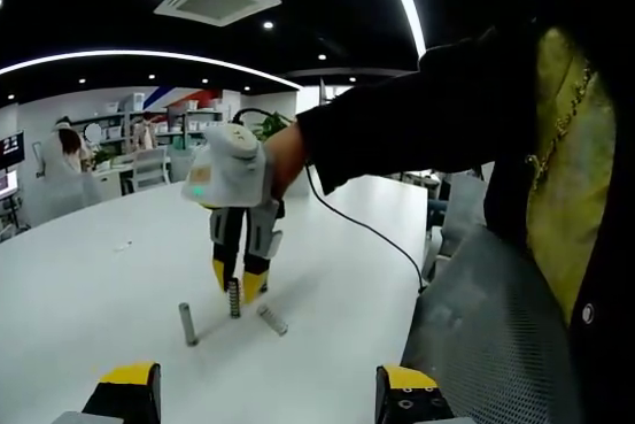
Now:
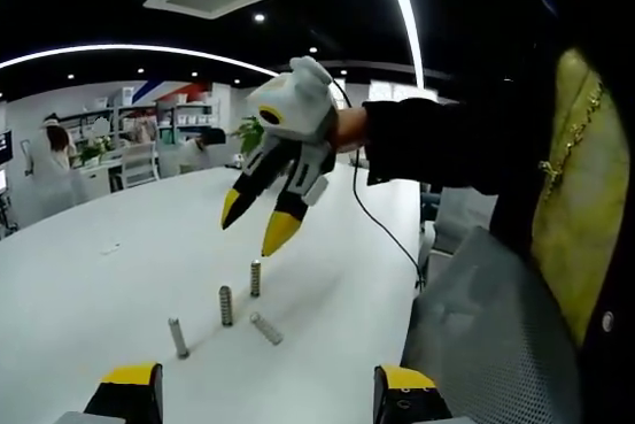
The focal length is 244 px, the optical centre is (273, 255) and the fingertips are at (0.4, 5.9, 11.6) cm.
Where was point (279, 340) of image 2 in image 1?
[285, 331]
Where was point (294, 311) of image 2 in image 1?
[300, 305]
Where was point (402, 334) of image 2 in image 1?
[403, 335]
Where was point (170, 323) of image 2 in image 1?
[180, 309]
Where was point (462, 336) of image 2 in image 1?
[460, 336]
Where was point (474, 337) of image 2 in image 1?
[472, 337]
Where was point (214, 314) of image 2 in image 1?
[222, 304]
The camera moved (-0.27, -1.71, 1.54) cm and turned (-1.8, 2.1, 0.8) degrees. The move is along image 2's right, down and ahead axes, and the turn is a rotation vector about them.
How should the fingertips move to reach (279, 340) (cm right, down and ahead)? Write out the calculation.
Same point in image 1: (285, 331)
Lens distortion: small
Without the rotation = (285, 331) rotated by (1.8, -2.1, -0.8) degrees = (277, 322)
Parallax in y = 322 - 340 = -18 px
Pixels from centre = 322 - 255 = 67 px
Depth = (focal length * move down - pixels from centre * move ahead) / parallax = (244 * (-1.71) - 67 * 1.54) / (-18) = (-417.24 - 103.18) / (-18) = -520.42 / (-18) = 28.9 cm
Right of the camera ≈ 0.8 cm
Down from the camera ≈ 10.5 cm
From the fingertips = (right, down, depth) - fingertips = (0.8, 10.5, 28.9) - (0.4, 5.9, 11.6) = (0.4, 4.6, 17.3) cm
Would the fingertips close on that exact spot? no
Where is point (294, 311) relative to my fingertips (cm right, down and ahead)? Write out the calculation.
Same point in image 1: (300, 305)
Lens distortion: too large to triangulate
Depth by eye ≈ 33.6 cm
Right of the camera ≈ 3.0 cm
Down from the camera ≈ 7.9 cm
From the fingertips = (right, down, depth) - fingertips = (3.0, 7.9, 33.6) - (0.4, 5.9, 11.6) = (2.6, 2.0, 22.0) cm
Would the fingertips close on that exact spot? no
